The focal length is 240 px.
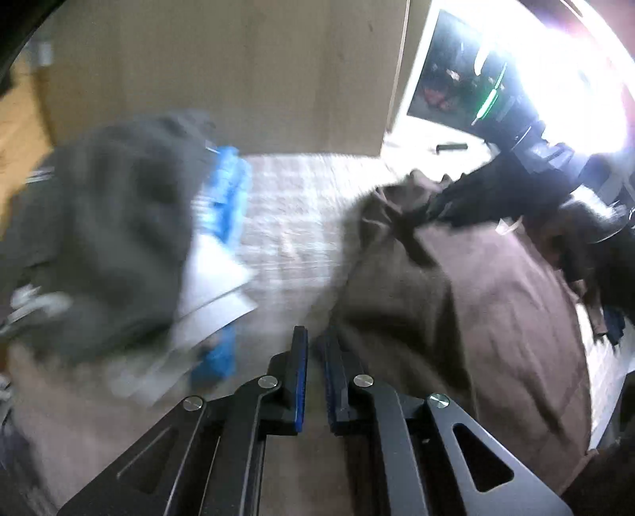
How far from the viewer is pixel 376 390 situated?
7.0 cm

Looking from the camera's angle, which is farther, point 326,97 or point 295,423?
point 326,97

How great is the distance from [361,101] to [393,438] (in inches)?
13.32

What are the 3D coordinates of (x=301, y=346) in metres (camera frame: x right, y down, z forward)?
(-0.006, 0.034, 0.101)

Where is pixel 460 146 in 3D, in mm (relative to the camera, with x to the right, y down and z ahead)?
(308, -260, 405)

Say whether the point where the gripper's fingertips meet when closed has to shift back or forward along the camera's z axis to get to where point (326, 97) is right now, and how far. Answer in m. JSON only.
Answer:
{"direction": "forward", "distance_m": 0.119}

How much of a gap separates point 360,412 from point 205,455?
1.96 inches

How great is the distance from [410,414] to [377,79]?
343 mm

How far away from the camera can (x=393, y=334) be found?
168 mm

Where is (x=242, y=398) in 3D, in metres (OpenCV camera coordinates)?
(-0.023, 0.041, 0.066)

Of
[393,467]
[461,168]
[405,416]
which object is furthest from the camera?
[461,168]

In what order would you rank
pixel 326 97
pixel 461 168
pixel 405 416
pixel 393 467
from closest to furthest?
pixel 393 467, pixel 405 416, pixel 326 97, pixel 461 168

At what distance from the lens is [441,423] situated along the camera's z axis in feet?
0.172

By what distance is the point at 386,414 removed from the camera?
0.059m

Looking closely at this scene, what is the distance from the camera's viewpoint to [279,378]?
79 mm

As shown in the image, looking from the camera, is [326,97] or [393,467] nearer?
[393,467]

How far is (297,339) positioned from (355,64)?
310mm

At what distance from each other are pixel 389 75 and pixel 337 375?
0.345 m

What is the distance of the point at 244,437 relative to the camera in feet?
0.166

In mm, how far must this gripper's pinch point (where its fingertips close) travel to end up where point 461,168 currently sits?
410

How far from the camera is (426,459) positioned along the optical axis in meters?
0.048

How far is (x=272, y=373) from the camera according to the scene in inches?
3.28

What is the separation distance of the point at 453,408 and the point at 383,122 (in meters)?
0.347

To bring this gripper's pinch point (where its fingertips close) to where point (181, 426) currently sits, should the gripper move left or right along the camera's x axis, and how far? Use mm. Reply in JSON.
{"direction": "left", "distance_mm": 38}

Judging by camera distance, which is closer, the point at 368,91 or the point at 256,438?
the point at 256,438

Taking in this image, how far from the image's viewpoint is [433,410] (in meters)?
0.058

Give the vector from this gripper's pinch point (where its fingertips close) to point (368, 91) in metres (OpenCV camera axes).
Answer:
(0.068, -0.263, 0.119)
